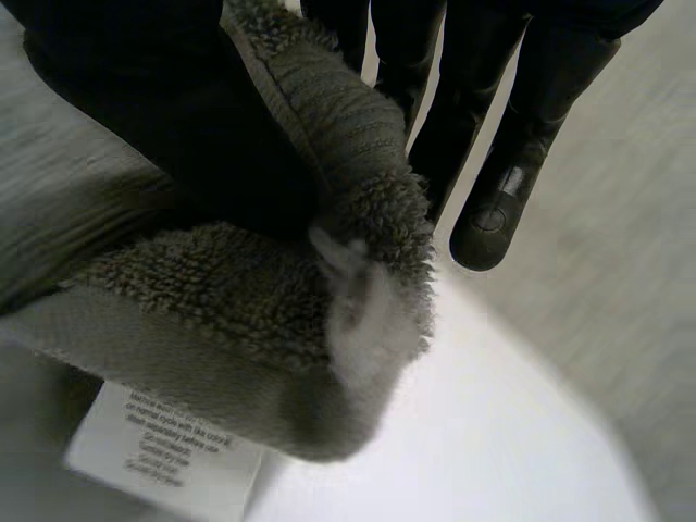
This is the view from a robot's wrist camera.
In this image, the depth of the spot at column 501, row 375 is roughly 52.4 cm.
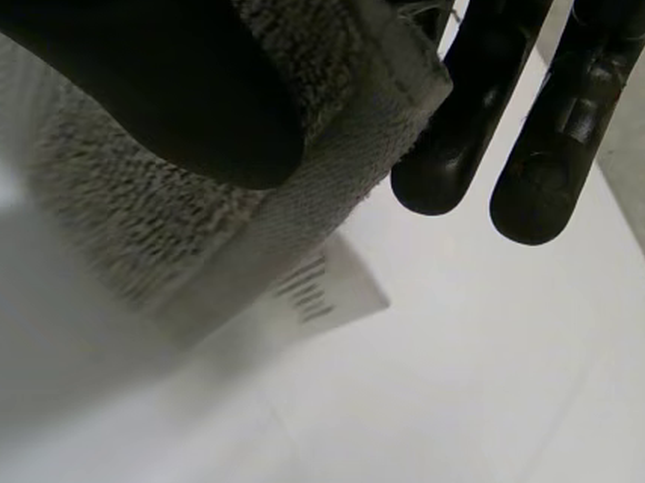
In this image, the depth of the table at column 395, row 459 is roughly 29.9 cm.
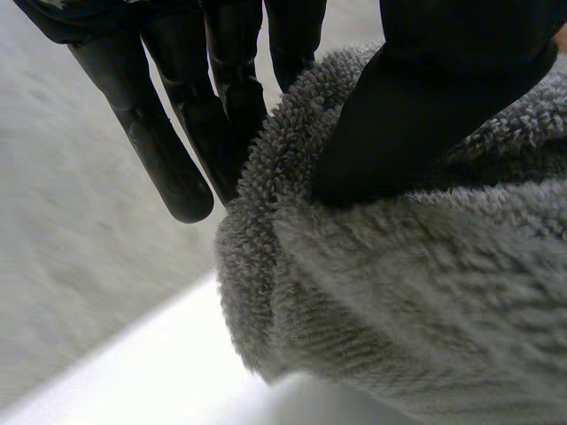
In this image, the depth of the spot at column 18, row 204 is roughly 45.1 cm.
